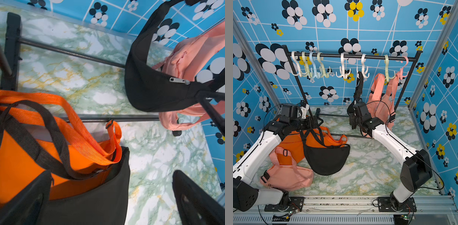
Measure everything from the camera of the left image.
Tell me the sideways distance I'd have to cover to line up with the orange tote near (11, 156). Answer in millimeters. 174 millimeters to the left.
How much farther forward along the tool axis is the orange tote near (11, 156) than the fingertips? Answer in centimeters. Approx. 9.9 centimeters.
